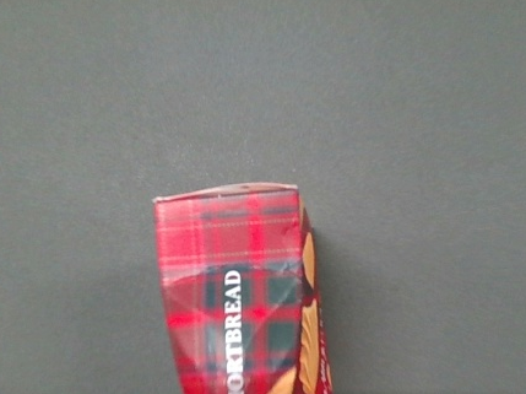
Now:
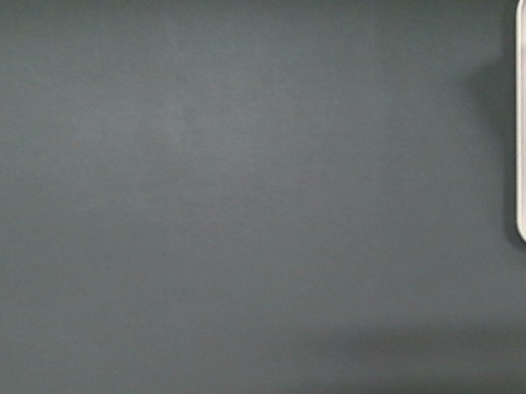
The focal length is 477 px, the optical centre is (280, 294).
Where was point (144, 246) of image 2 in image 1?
[78, 267]
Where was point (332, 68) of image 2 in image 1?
out of view
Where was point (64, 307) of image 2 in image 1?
out of view
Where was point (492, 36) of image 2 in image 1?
out of view
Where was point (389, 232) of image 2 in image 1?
out of view
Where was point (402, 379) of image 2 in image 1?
out of view
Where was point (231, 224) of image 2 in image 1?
hidden
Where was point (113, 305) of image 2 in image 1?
out of view
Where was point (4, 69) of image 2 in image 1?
out of view
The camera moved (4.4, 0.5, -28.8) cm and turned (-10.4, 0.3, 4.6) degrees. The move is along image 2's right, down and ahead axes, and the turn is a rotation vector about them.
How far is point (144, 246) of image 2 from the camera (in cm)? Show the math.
In image 1: (78, 267)
Lens distortion: small
Without the rotation = (78, 267) rotated by (10.4, -0.3, -4.6) degrees = (65, 195)
Shift in x = 65 − 144 = -79 px
Pixels from centre = 65 − 280 = -215 px
Depth = (focal length × move right − pixels from centre × move ahead) ÷ shift = (477 × 4.4 − (-215) × (-28.8)) ÷ (-79) = (2098.8 − 6192) ÷ (-79) = -4093.2 ÷ (-79) = 51.8 cm
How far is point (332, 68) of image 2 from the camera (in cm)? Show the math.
In image 1: out of view, so can't triangulate
Estimated depth ≈ 47.7 cm
